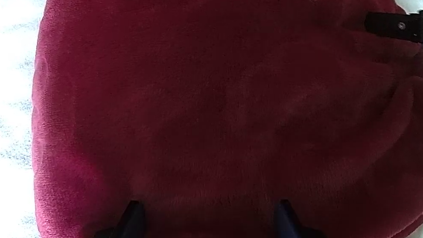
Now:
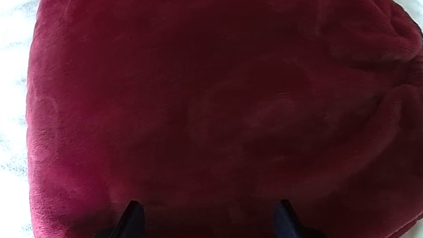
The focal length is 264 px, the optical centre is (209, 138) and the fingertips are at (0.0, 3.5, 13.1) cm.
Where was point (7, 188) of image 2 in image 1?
[6, 177]
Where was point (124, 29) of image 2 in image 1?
[155, 3]
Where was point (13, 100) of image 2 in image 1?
[15, 83]
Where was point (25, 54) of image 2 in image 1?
[32, 33]
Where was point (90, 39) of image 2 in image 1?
[116, 11]
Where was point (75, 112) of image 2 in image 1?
[96, 90]
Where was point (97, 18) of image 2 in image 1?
out of view
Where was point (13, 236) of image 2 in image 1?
[11, 230]
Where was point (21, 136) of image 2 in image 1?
[25, 122]
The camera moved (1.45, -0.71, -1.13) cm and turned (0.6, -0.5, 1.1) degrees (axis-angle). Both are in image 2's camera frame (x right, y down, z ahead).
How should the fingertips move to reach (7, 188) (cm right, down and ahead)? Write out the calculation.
Same point in image 1: (6, 177)
Lens distortion: too large to triangulate
Depth by eye ≈ 19.0 cm
Right of the camera ≈ -18.9 cm
Down from the camera ≈ 4.7 cm
From the fingertips = (right, down, depth) − fingertips = (-18.9, 4.7, 19.0) − (0.0, 3.5, 13.1) = (-18.9, 1.2, 5.9) cm
Between the fingers? no
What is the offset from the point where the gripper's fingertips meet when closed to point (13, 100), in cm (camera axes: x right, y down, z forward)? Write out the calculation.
Same point in image 1: (15, 83)
Lens distortion: too large to triangulate
Depth by eye ≈ 20.3 cm
Right of the camera ≈ -19.2 cm
Down from the camera ≈ -3.7 cm
From the fingertips = (right, down, depth) − fingertips = (-19.2, -3.7, 20.3) − (0.0, 3.5, 13.1) = (-19.2, -7.2, 7.2) cm
Between the fingers? no
